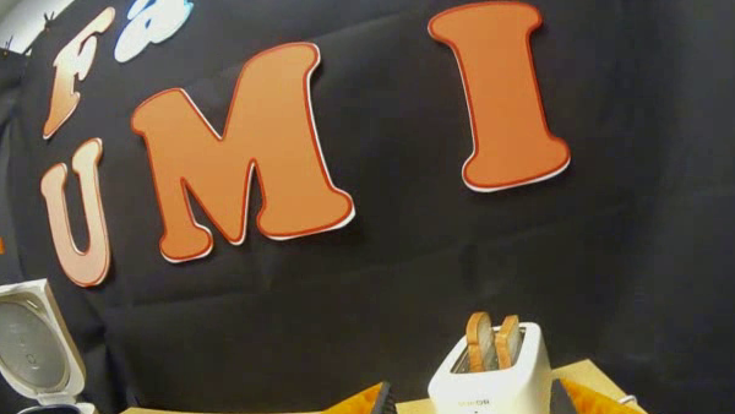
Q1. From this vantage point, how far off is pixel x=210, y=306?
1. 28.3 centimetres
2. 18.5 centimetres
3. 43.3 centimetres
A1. 3

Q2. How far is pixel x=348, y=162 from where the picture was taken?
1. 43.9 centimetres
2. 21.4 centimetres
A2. 1

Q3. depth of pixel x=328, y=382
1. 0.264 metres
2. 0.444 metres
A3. 2

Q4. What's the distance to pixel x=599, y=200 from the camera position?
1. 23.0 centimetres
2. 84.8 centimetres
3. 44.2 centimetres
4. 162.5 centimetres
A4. 3

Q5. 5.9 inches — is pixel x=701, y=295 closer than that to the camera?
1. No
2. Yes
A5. 1

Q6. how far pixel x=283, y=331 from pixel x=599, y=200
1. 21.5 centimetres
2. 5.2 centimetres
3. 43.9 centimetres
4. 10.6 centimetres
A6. 3

